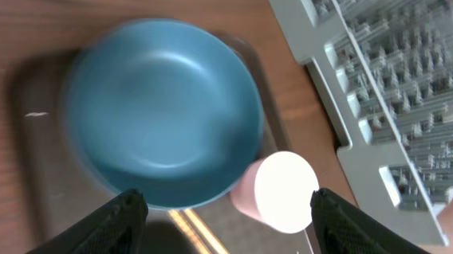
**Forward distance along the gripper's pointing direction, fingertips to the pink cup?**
about 114 millimetres

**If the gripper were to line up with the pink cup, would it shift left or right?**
right

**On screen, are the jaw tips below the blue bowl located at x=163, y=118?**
yes

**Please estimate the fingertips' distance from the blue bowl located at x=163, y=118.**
about 227 millimetres

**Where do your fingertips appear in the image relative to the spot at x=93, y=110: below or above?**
below

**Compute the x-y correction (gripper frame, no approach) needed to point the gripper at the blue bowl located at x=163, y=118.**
left 75 millimetres, down 71 millimetres

